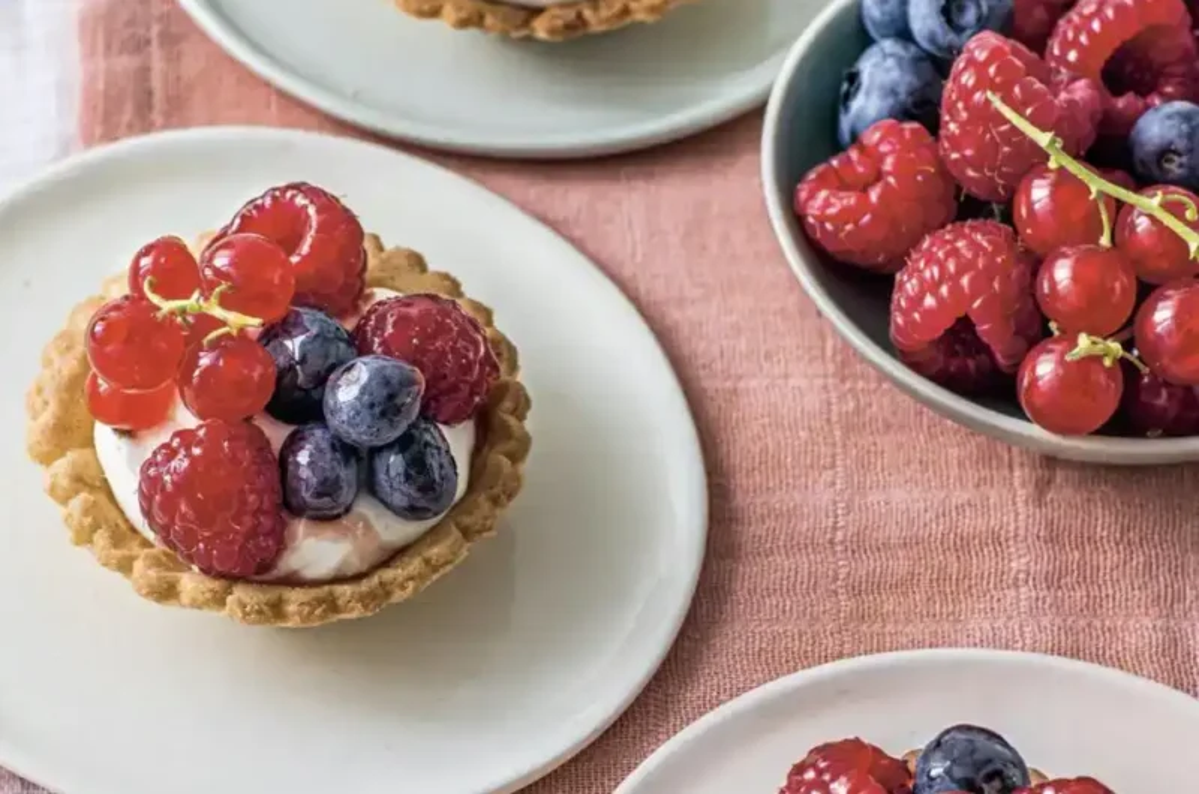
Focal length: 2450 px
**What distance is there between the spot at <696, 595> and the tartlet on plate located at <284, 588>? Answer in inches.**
They're about 2.9in apart.

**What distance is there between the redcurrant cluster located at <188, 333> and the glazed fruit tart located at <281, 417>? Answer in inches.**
They're about 0.8in apart.

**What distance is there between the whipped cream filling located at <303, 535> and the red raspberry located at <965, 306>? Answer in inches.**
They're about 4.4in apart.

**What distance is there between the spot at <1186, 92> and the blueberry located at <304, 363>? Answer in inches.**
They're about 6.0in apart.

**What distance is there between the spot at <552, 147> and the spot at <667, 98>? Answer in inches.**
They're about 1.1in apart.

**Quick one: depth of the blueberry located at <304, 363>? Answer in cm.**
Roughly 37.6cm.

